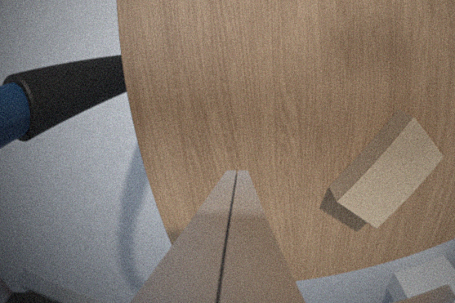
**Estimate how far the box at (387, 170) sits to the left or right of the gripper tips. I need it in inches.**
Roughly 5.6 in to the right.

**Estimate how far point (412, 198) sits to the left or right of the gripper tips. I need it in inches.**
Roughly 8.7 in to the right.

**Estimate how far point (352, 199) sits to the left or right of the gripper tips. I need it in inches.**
Roughly 4.3 in to the right.

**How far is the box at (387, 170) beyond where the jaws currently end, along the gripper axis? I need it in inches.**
Still 3.4 in.

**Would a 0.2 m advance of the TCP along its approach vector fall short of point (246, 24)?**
No

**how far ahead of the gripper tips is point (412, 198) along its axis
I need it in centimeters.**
Roughly 11.9 cm.

